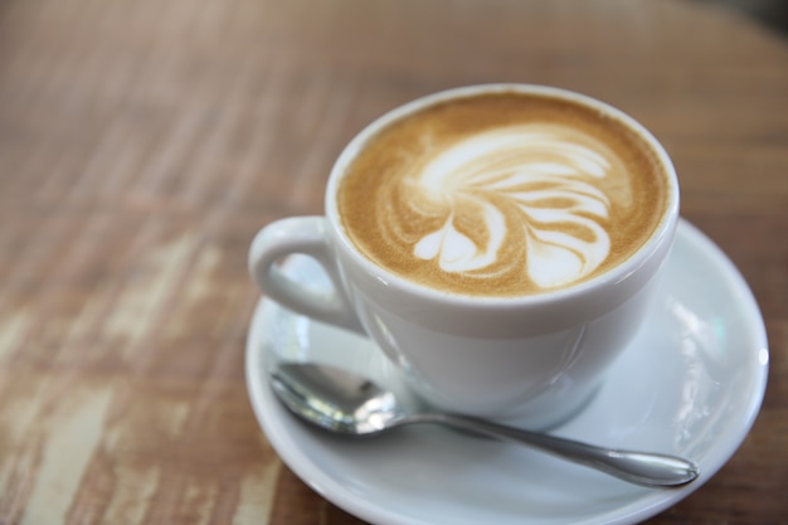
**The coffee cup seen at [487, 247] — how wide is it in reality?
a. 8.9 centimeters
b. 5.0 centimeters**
a

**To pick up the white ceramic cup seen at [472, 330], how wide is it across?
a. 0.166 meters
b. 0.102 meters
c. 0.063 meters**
b

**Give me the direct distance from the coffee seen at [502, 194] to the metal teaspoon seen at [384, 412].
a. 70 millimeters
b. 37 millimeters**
a

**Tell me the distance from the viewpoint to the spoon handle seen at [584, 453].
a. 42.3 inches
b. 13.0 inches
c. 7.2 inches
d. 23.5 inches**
b

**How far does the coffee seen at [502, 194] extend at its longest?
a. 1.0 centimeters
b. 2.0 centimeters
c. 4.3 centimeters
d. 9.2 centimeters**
d

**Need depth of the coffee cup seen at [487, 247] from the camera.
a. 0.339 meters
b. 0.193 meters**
a

